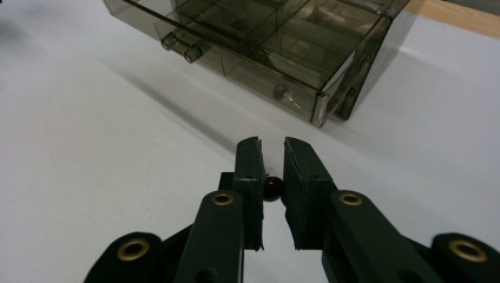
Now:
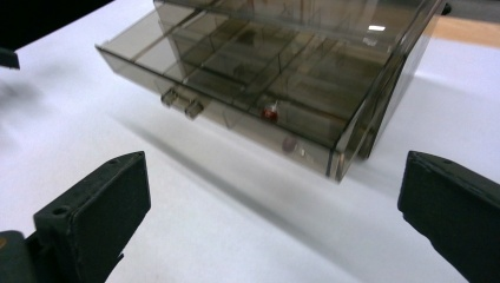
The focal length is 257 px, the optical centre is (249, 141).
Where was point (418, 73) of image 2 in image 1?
[402, 49]
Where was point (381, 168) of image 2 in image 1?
[359, 130]
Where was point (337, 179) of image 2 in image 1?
[320, 123]
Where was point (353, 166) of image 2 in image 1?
[333, 125]
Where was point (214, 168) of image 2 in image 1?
[205, 118]
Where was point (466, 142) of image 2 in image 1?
[434, 113]
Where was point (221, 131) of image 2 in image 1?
[213, 86]
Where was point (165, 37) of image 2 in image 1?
out of view
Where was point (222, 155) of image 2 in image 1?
[213, 107]
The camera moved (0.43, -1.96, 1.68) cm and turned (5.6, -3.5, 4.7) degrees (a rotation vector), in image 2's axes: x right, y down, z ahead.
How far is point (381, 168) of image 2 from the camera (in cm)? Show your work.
Match in image 1: (359, 130)
Lens distortion: small
Corrected for the turn = (359, 130) rotated by (-5.6, 3.5, -4.7) degrees = (378, 145)
Parallax in y = 145 - 168 = -23 px
Pixels from centre = 145 - 141 = 4 px
Depth = (focal length * move down - pixels from centre * move ahead) / parallax = (257 * (-1.96) - 4 * 1.68) / (-23) = (-503.72 - 6.72) / (-23) = -510.44 / (-23) = 22.2 cm
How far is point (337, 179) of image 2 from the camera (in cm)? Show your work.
Match in image 1: (320, 123)
Lens distortion: small
Corrected for the turn = (320, 123) rotated by (-5.6, 3.5, -4.7) degrees = (336, 142)
Parallax in y = 142 - 179 = -37 px
Pixels from centre = 142 - 141 = 1 px
Depth = (focal length * move down - pixels from centre * move ahead) / parallax = (257 * (-1.96) - 1 * 1.68) / (-37) = (-503.72 - 1.68) / (-37) = -505.4 / (-37) = 13.7 cm
